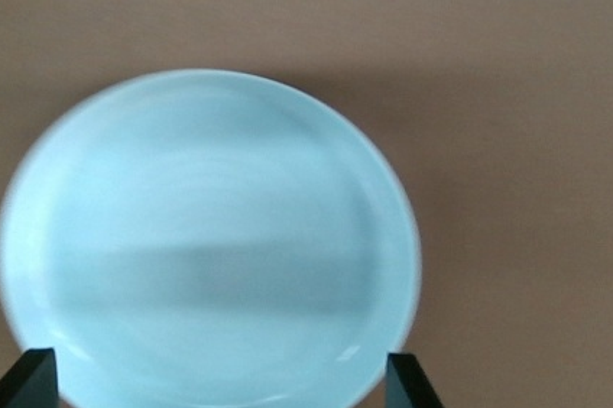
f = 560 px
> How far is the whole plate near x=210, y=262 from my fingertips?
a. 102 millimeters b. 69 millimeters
a
